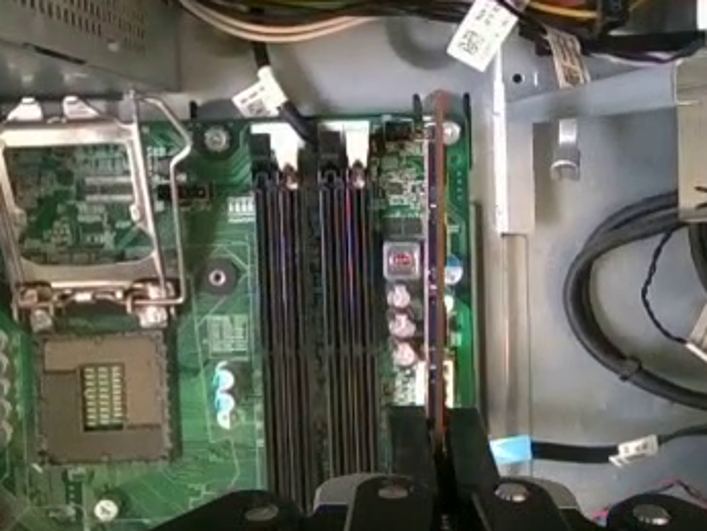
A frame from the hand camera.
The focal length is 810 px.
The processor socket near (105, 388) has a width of 39mm.
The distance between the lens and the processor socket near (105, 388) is 254mm.
